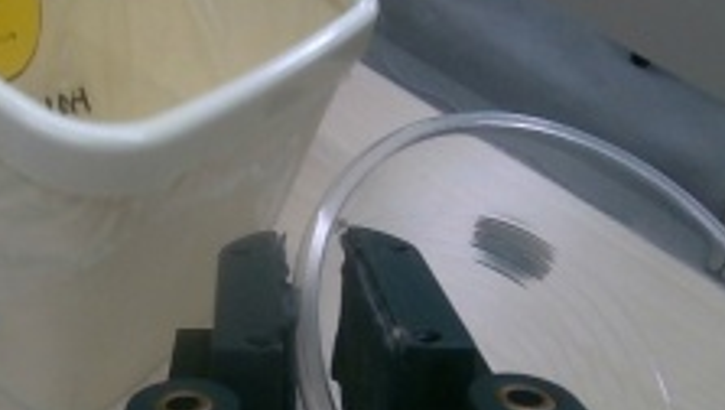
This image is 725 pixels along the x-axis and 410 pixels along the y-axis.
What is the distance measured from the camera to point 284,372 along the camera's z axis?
0.078 metres

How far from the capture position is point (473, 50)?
2.041 m

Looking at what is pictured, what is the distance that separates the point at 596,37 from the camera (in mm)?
2380

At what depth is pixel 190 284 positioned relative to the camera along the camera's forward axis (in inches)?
9.96

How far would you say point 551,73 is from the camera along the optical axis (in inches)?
82.56

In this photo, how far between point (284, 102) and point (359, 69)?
30.7 centimetres

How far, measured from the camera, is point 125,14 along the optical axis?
12.58 inches

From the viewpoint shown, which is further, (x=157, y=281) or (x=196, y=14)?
(x=196, y=14)

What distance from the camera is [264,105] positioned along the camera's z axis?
201mm

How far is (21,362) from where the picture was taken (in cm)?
22.9

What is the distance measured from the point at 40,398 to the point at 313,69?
15.4 centimetres

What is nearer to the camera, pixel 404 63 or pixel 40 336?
pixel 40 336

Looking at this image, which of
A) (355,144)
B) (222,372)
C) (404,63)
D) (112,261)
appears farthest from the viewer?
(404,63)

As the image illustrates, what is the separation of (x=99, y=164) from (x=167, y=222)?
40 millimetres

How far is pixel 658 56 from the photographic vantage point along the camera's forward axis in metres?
1.556

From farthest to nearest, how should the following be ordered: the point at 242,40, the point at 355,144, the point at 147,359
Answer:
the point at 355,144
the point at 242,40
the point at 147,359

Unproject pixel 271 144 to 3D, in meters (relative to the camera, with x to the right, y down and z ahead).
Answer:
(-0.029, -0.019, 0.223)

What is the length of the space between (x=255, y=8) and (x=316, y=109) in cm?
6.6

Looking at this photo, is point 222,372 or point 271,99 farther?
point 271,99

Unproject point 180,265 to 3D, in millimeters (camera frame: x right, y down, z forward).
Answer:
(-61, 20, 229)

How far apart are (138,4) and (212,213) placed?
0.146 m

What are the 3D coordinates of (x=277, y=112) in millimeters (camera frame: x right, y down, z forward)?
(-26, -28, 213)

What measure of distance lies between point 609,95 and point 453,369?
2.167 m
